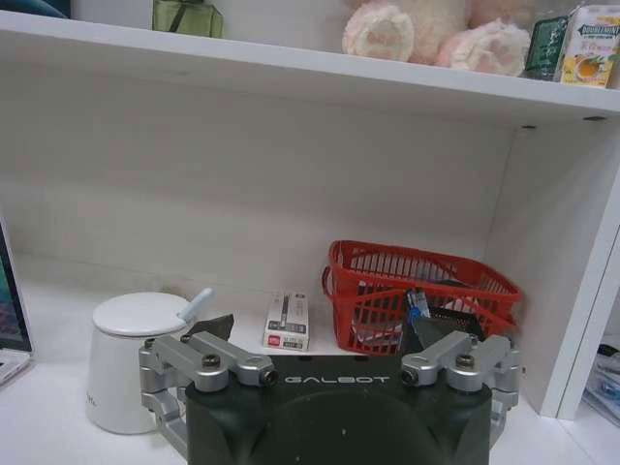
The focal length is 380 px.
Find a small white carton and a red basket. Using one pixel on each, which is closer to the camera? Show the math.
Small white carton: at (287, 321), depth ≈ 51.3 cm
Red basket: at (446, 290), depth ≈ 44.2 cm
Comparison: 44.2 < 51.3
Closer: red basket
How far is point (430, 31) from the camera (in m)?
0.43
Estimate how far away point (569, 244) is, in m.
0.41
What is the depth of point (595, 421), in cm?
42.1
